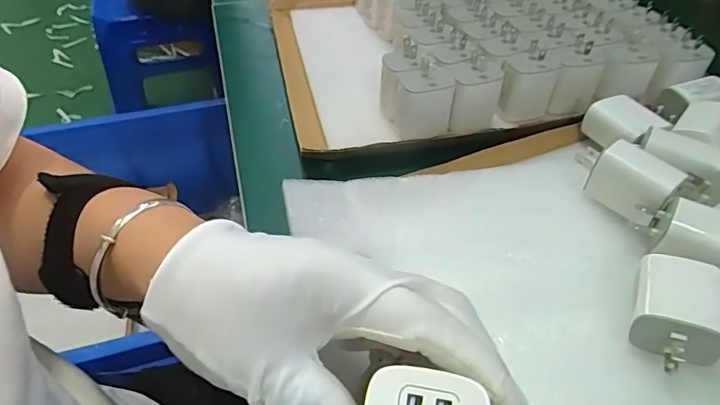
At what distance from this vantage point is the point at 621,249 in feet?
1.022

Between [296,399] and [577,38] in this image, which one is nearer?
[296,399]

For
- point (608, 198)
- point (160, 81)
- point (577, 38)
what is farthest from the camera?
point (160, 81)

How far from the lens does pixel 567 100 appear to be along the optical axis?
16.57 inches

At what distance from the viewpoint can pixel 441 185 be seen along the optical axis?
1.141 ft

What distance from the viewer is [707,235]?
0.283 m

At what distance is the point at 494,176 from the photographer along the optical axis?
0.359 m

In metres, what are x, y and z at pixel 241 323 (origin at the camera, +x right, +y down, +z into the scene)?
(-0.042, 0.042, 0.179)

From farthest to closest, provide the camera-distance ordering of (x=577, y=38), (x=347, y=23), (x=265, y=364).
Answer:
(x=347, y=23) → (x=577, y=38) → (x=265, y=364)

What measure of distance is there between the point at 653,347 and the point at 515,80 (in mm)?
218

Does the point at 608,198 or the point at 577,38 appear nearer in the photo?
the point at 608,198

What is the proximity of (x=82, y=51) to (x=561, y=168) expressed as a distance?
2.545 metres

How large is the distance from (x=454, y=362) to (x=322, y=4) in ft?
1.615

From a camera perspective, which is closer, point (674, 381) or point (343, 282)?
point (343, 282)

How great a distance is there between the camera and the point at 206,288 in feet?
0.611

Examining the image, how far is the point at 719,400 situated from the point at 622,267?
0.282 feet

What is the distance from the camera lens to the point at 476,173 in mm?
360

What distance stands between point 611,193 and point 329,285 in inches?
9.10

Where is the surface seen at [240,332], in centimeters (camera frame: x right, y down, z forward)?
(-4.2, 4.5, 17.8)

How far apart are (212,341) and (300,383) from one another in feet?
0.112

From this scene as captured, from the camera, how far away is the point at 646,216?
312 millimetres

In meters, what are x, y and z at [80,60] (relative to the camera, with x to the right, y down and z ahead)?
(-1.311, -0.664, 2.379)

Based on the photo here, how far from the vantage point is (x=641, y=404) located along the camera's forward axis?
24.3cm
